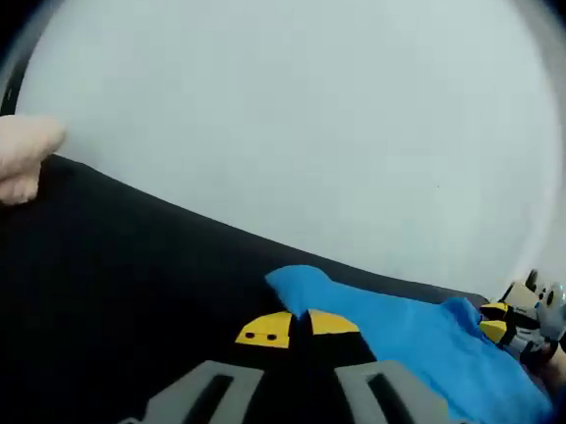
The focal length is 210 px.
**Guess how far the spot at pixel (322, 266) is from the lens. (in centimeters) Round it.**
22

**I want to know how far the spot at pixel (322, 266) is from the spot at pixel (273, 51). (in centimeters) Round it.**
23

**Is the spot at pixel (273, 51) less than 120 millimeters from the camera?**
No

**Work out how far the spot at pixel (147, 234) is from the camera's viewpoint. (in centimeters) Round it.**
14

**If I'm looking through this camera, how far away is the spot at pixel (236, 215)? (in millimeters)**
216

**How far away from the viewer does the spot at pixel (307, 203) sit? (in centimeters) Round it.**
22

